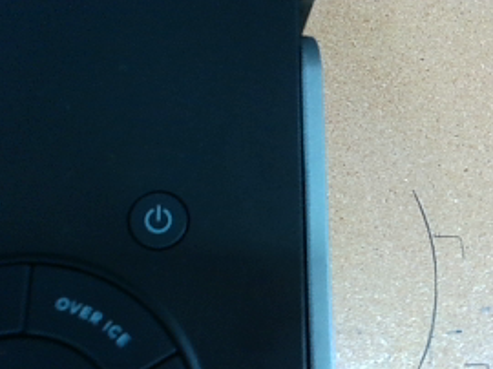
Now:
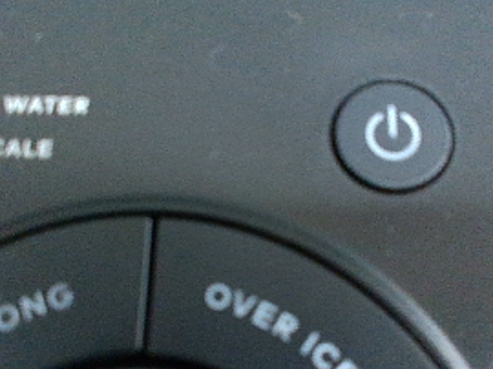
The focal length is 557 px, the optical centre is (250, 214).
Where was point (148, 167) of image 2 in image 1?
[29, 237]
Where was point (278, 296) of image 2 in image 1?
[93, 303]
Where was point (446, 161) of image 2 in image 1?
[184, 233]
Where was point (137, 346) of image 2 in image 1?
[21, 328]
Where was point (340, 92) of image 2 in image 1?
[133, 197]
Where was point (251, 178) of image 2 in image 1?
[83, 243]
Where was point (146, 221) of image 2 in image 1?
[27, 267]
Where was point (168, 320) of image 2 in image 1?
[37, 316]
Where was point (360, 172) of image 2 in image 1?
[140, 239]
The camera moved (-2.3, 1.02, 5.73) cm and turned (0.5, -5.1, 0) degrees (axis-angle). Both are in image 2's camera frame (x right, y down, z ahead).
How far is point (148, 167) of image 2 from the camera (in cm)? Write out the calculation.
Match in image 1: (29, 237)
Lens distortion: small
Corrected for the turn = (29, 237) rotated by (-0.5, 5.1, 0) degrees = (84, 241)
Disparity in y = 241 - 167 = 74 px
Pixels from centre = 241 - 214 = 27 px
Depth = (focal length × move down - pixels from centre × move ahead) / disparity = (557 × 1.02 - 27 × 5.73) / 74 = (568.14 - 154.71) / 74 = 413.43 / 74 = 5.6 cm
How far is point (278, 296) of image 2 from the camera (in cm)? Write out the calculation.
Match in image 1: (93, 303)
Lens distortion: small
Corrected for the turn = (93, 303) rotated by (-0.5, 5.1, 0) degrees = (145, 306)
Disparity in x = 145 - 278 = -133 px
Pixels from centre = 145 - 250 = -105 px
Depth = (focal length × move right - pixels from centre × move ahead) / disparity = (557 × (-2.3) - (-105) × 5.73) / (-133) = (-1281.1 - (-601.65)) / (-133) = -679.45 / (-133) = 5.1 cm
